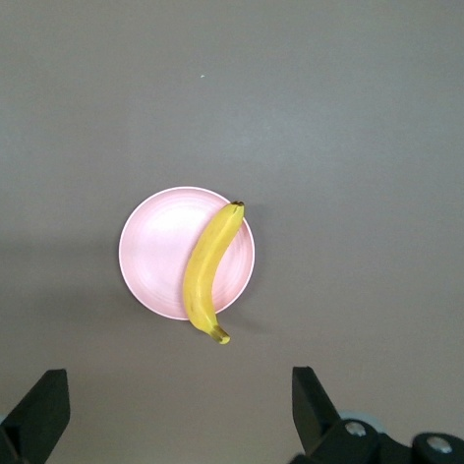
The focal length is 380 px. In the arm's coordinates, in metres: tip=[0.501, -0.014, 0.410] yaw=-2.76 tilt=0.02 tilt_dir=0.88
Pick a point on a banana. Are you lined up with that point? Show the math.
Banana: at (215, 240)
Spot straight below the gripper: (199, 246)
Error right in the picture ≈ 0.022 m
Error up in the picture ≈ 0.011 m
Picture right, in the arm's axes = (cos(yaw), sin(yaw)) = (cos(-2.76), sin(-2.76)) = (-0.928, -0.372)
Picture up, in the arm's axes = (-sin(yaw), cos(yaw)) = (0.372, -0.928)
Move = error right × picture right + error up × picture up = 0.022 × (-0.928, -0.372) + 0.011 × (0.372, -0.928) = (-0.016, -0.018) m
Target = tip + move = (0.501, -0.014) + (-0.016, -0.018) = (0.485, -0.032) m
Length of the move = √((-0.016)² + (-0.018)²) = 0.024 m
Lined up (within 0.02 m)? 0.024 ≥ 0.02, so no
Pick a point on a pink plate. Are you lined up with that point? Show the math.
Pink plate: at (162, 230)
Spot straight below the gripper: (199, 246)
Error right in the picture ≈ -0.056 m
Error up in the picture ≈ 0.020 m
Picture right, in the arm's axes = (cos(yaw), sin(yaw)) = (cos(-2.76), sin(-2.76)) = (-0.928, -0.372)
Picture up, in the arm's axes = (-sin(yaw), cos(yaw)) = (0.372, -0.928)
Move = error right × picture right + error up × picture up = -0.056 × (-0.928, -0.372) + 0.020 × (0.372, -0.928) = (0.059, 0.002) m
Target = tip + move = (0.501, -0.014) + (0.059, 0.002) = (0.560, -0.012) m
Length of the move = √(0.059² + 0.002²) = 0.059 m
Lined up (within 0.02 m)? 0.059 ≥ 0.02, so no
